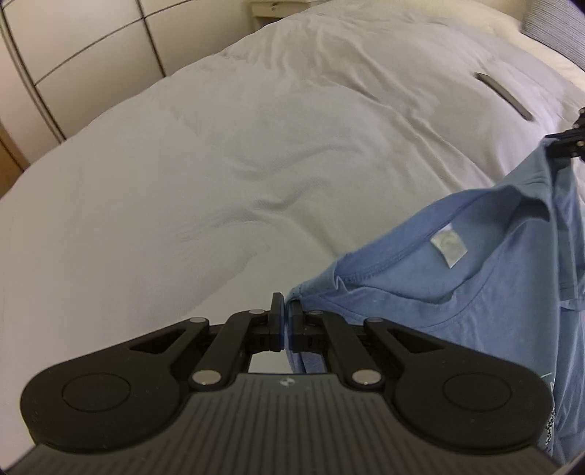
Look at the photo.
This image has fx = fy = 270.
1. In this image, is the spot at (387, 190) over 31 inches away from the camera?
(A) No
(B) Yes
A
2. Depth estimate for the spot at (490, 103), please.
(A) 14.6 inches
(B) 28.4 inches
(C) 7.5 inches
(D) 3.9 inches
A
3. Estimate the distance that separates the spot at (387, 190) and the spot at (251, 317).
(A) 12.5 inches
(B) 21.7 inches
A
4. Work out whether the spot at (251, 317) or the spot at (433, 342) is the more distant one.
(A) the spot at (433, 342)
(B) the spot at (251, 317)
B
